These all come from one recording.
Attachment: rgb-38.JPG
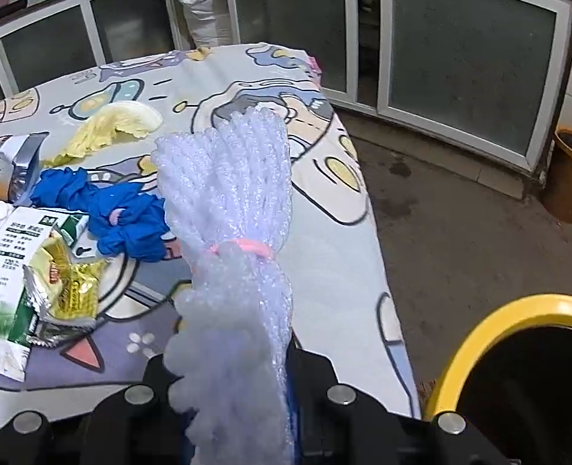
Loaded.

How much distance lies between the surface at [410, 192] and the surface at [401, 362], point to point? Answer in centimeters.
~105.0 centimeters.
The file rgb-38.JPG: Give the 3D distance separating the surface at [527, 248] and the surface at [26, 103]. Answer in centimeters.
~136.3 centimeters.
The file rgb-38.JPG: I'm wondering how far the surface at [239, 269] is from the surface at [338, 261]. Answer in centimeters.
~17.2 centimeters.
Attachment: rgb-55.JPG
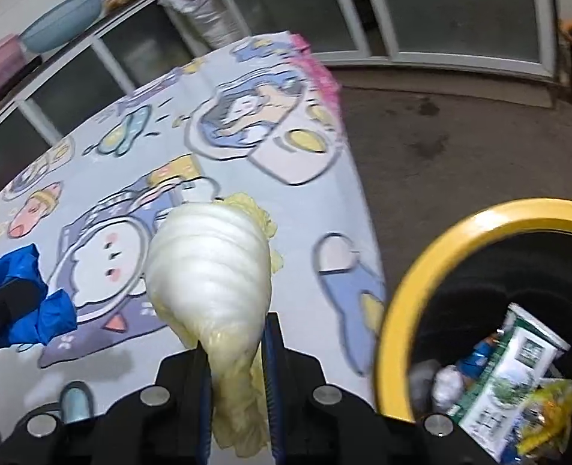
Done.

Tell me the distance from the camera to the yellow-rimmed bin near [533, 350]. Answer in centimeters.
~31.4 centimeters.
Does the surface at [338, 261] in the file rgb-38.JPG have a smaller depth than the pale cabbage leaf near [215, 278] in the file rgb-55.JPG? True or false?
False.
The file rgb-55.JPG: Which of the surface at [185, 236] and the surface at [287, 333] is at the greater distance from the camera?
The surface at [287, 333].
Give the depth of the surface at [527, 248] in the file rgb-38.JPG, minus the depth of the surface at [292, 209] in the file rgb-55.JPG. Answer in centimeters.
64.3 centimeters.
